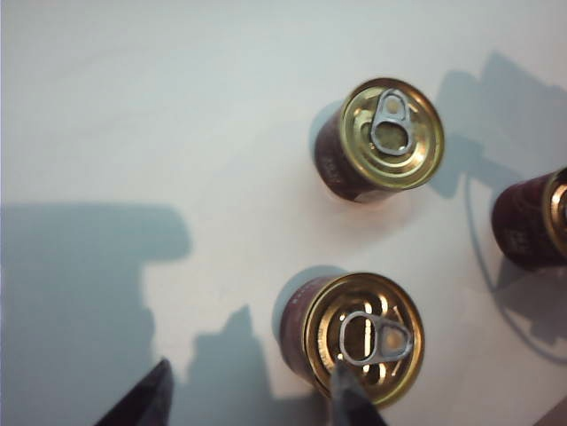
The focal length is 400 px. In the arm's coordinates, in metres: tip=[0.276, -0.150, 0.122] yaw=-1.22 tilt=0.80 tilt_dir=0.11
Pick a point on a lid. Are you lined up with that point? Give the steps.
Lid: pixel (392, 141)
Spot straight below the gripper: (220, 349)
Error right in the image ≈ 0.069 m
Error up in the image ≈ 0.094 m
Image right, in the arm's axes = (cos(yaw), sin(yaw)) = (cos(-1.22), sin(-1.22)) = (0.344, -0.939)
Image up, in the arm's axes = (-sin(yaw), cos(yaw)) = (0.939, 0.344)
Move = error right × image right + error up × image up = 0.069 × (0.344, -0.939) + 0.094 × (0.939, 0.344) = (0.112, -0.032) m
Target = tip + move = (0.276, -0.150) + (0.112, -0.032) = (0.388, -0.182) m
Length of the move = √(0.112² + (-0.032)²) = 0.116 m
Lined up (within 0.02 m)? 0.116 ≥ 0.02, so no
